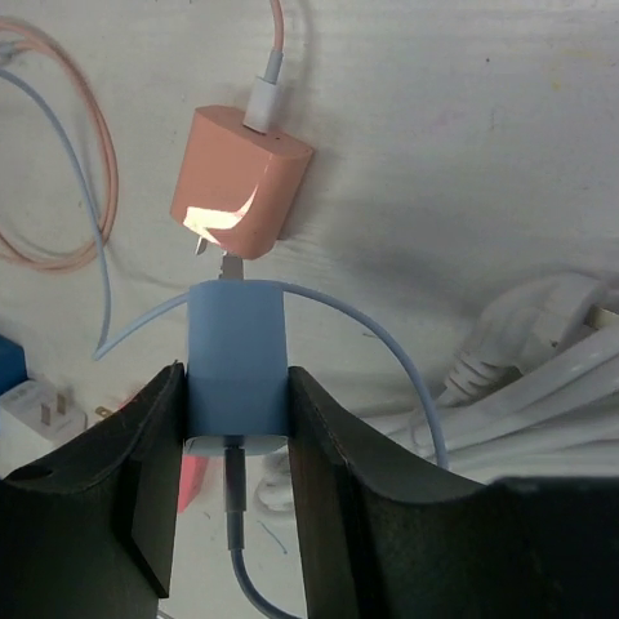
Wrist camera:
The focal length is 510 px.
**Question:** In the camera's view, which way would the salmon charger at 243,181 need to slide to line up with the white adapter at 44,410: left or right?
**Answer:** Left

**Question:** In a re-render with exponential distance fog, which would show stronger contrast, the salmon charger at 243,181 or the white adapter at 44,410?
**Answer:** The salmon charger

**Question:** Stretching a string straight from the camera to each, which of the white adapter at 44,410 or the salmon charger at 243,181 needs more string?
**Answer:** The white adapter

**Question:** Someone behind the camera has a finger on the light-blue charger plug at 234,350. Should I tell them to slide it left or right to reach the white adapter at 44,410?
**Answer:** Left

